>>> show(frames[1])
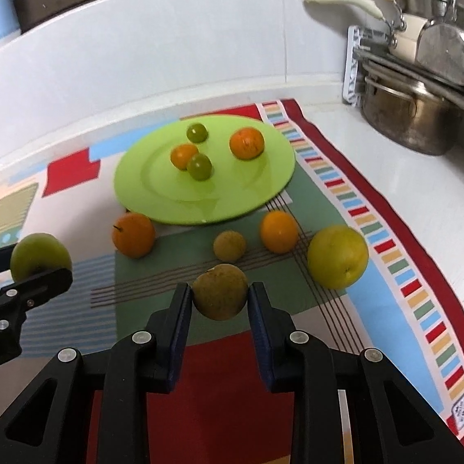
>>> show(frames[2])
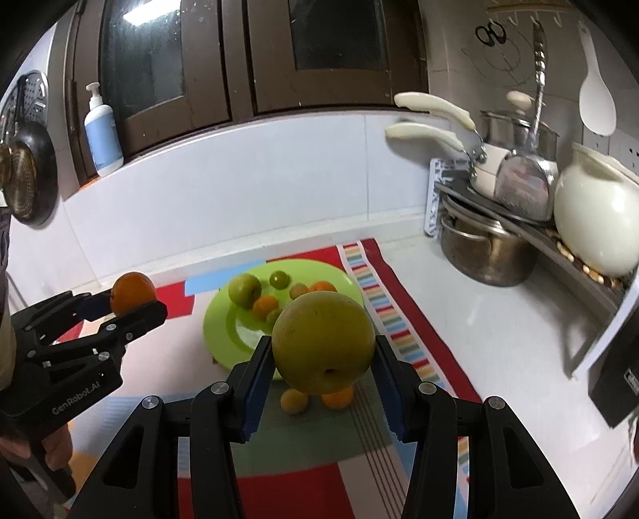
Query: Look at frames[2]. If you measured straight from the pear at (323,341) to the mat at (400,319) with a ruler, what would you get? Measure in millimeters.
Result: I get 242 mm.
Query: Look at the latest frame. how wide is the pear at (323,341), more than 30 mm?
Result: yes
